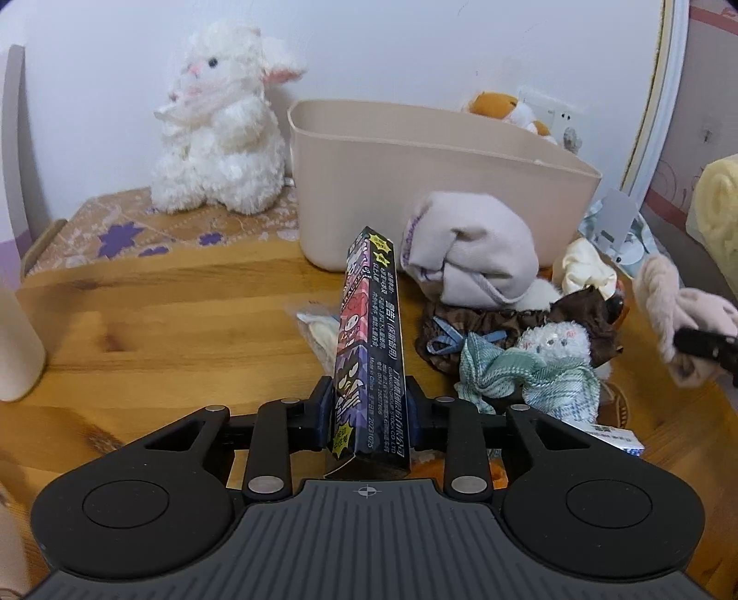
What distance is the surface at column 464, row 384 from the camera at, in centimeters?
17.2 cm
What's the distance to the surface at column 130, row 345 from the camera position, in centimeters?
20.8 cm
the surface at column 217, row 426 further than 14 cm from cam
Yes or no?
No
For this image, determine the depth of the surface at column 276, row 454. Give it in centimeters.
7.2 cm
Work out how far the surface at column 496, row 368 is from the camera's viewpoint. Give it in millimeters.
149 mm
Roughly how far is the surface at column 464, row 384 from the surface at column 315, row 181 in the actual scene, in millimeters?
165 mm
